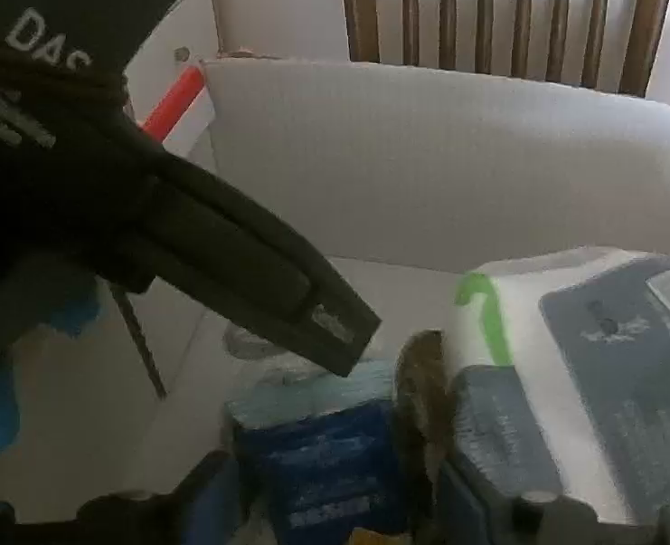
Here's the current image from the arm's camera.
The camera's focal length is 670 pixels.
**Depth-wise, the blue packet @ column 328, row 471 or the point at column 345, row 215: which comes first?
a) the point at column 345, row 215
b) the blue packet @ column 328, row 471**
b

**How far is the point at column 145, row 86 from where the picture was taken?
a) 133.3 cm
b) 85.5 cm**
b

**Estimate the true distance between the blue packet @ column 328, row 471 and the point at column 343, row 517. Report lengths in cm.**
1.5 cm.

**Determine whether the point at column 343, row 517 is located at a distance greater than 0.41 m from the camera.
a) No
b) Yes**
a

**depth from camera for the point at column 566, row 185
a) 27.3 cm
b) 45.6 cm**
a

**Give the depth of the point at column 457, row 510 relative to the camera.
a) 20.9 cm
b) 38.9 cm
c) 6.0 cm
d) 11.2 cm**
d

